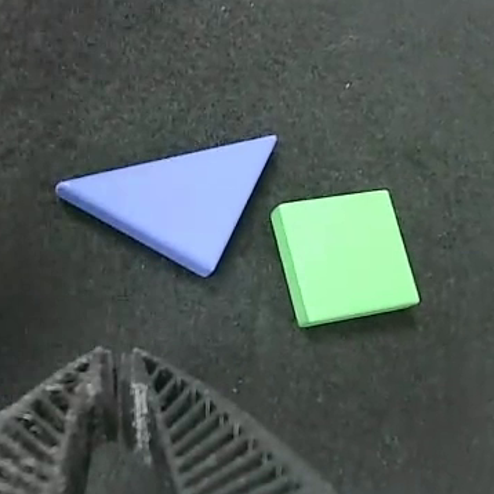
distance from the purple triangle at (180,199) to the green square at (344,258)?
50 millimeters
I'm about to grab the green square at (344,258). How wide is it?
37 millimeters
Report the depth value at the green square at (344,258).
177 millimeters
